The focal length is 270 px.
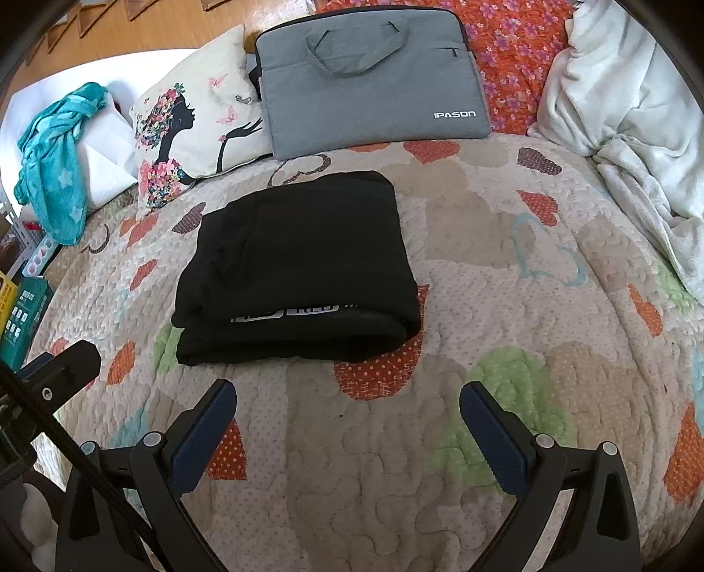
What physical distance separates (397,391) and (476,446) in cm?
5.8

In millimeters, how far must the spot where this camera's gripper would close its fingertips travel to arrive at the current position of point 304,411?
47

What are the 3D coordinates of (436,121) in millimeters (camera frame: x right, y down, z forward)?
(141, -290, 346)

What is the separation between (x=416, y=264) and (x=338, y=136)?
304 mm

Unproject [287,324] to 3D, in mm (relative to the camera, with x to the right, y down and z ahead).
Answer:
(-35, 12, 150)

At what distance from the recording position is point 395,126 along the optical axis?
36.3 cm

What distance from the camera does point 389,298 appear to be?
0.480ft

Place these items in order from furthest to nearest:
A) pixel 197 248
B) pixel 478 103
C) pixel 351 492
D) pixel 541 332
pixel 478 103 > pixel 197 248 > pixel 541 332 > pixel 351 492

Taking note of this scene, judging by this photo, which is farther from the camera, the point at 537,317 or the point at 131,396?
the point at 131,396

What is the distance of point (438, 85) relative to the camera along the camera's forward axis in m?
0.319

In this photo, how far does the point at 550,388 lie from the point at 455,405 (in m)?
0.064

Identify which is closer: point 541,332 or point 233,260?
point 541,332

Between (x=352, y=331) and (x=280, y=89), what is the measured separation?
1.488 feet

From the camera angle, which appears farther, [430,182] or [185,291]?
[430,182]

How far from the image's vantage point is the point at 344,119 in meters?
0.369

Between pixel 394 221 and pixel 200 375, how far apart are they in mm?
192

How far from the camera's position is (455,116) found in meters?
0.336

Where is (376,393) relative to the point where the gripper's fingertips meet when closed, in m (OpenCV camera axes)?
(0.016, 0.017, 0.025)

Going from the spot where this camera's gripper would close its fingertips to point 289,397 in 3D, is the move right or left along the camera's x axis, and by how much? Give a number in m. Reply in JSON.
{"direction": "left", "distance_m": 0.038}

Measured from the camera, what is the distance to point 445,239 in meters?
0.227

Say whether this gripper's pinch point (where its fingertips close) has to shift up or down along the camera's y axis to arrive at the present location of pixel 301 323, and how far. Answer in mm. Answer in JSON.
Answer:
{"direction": "up", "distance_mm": 25}

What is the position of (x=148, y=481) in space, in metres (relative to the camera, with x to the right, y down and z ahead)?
(-0.051, 0.046, 0.043)

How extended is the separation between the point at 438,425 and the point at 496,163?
34.3cm

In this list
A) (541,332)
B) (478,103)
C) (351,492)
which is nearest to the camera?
(351,492)

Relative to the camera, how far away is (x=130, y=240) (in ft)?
1.355

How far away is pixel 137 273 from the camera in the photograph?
0.335 metres

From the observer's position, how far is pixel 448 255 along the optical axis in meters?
0.215
